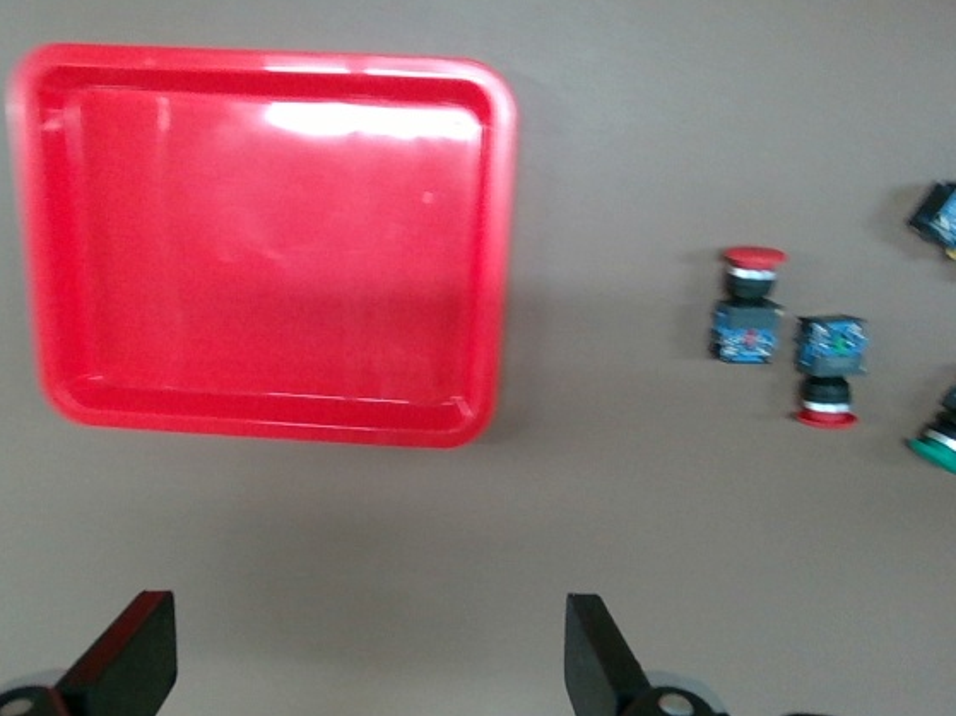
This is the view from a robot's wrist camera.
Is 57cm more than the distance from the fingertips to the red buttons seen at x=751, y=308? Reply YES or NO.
YES
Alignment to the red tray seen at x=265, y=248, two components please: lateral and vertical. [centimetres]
left 9.8cm / up 11.3cm
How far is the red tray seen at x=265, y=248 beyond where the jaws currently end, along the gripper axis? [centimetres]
32.7cm
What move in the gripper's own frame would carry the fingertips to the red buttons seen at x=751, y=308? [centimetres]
right 23.9cm / up 7.1cm / forward 29.1cm
